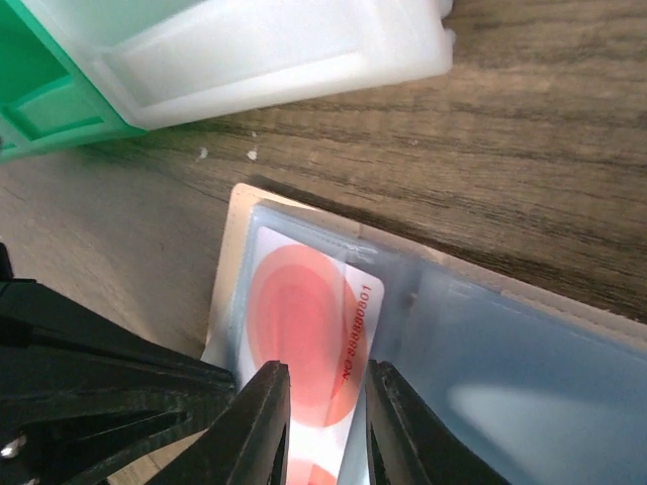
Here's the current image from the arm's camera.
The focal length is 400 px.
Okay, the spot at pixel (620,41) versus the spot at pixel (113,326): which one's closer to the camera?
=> the spot at pixel (620,41)
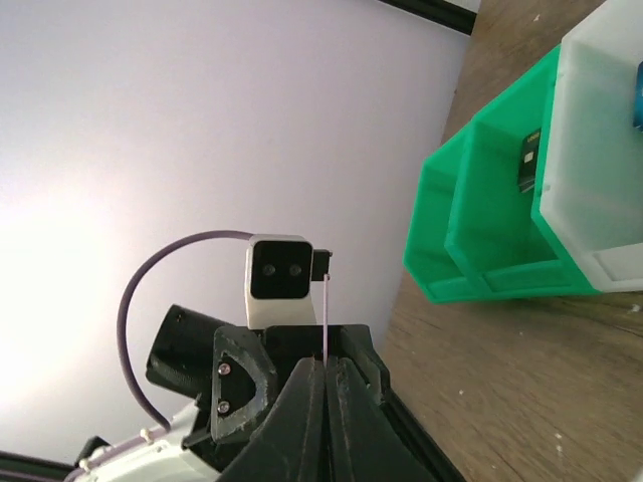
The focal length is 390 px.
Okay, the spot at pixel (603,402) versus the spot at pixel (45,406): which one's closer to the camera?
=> the spot at pixel (603,402)
